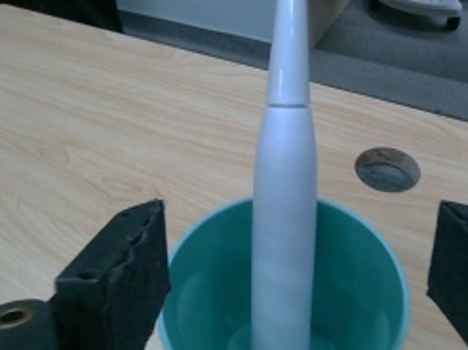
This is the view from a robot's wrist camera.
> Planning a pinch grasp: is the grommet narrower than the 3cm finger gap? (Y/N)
N.
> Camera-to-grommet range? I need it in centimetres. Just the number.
32.5
